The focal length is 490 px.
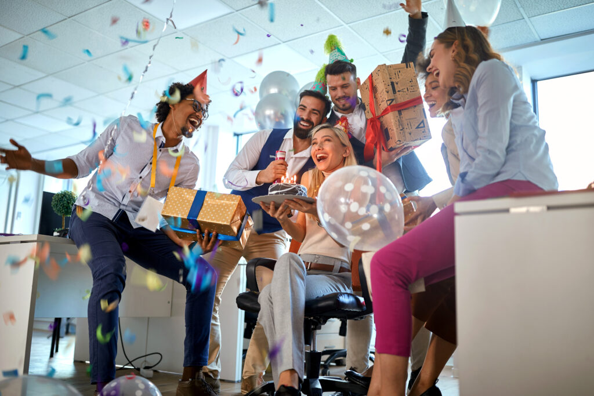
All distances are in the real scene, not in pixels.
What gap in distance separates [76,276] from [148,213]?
889 mm

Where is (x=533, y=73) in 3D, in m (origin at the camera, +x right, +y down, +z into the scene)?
(2.16, -1.14, 4.45)

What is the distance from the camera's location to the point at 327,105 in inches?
91.7

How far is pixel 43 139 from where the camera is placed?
6.94 m

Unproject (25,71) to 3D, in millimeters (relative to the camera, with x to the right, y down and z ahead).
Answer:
(-2695, -1254, 4840)

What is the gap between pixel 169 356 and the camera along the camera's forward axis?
2807 millimetres

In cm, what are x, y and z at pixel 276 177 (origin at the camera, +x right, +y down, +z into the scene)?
(-8, -9, 207)

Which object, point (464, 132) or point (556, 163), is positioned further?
point (556, 163)

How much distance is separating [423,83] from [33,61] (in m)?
4.22

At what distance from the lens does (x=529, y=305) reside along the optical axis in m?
0.80

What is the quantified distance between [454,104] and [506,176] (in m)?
0.36

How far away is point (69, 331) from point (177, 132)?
4.39 m

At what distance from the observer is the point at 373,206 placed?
1.25m

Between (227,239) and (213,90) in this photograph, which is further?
(213,90)

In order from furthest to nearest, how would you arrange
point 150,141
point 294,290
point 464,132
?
point 150,141, point 294,290, point 464,132

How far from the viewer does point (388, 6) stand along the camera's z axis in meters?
3.60

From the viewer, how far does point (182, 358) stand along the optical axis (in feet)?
8.98

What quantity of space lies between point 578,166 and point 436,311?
335 centimetres

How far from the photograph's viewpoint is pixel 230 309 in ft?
8.70

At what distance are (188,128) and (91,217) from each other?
1.87ft

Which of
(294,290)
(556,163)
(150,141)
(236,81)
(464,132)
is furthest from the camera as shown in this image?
(236,81)

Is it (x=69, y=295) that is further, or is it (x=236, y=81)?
(x=236, y=81)

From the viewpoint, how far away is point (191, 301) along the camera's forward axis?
6.29 feet
